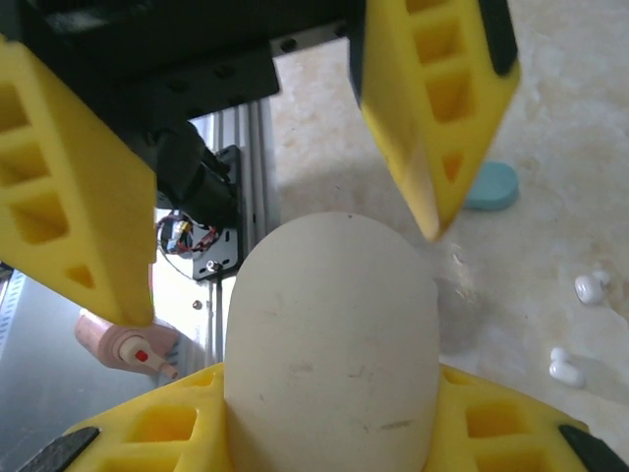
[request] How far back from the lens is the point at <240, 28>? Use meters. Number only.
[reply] 0.114
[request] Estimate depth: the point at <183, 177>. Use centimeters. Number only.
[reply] 41.5
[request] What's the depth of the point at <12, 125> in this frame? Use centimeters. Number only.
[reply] 8.3
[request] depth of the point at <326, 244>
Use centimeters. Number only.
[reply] 7.0
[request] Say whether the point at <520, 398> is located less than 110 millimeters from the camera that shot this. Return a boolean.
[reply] True
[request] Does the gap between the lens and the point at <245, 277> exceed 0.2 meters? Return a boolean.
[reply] False
